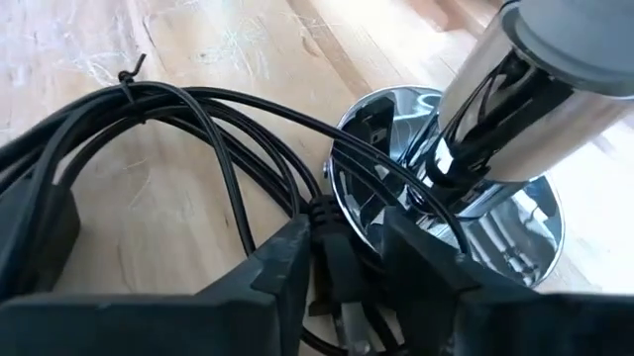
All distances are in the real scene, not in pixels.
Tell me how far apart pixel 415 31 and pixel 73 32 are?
0.182 meters

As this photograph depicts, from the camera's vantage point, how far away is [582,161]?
0.153 m

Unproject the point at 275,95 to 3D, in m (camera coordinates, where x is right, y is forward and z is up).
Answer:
(-0.019, 0.151, 0.039)

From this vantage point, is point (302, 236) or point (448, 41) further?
point (448, 41)

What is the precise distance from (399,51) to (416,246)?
0.140m

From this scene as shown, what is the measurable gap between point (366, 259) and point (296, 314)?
0.038 metres

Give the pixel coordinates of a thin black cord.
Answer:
(199, 130)

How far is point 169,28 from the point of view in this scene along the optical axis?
0.526 feet

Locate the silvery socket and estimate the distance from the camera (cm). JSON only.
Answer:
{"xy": [446, 202], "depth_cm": 11.8}

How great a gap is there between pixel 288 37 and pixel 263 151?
0.076 m

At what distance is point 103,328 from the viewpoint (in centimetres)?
3.5

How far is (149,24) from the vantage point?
0.159 meters

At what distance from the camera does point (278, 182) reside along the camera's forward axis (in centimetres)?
12.7

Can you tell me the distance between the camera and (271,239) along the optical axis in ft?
0.274

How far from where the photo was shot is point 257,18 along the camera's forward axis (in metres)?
0.176

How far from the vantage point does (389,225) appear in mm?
96

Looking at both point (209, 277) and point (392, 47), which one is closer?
point (209, 277)

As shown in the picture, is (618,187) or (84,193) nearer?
(84,193)

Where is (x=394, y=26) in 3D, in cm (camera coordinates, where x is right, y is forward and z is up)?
(4.7, 19.5, 9.3)
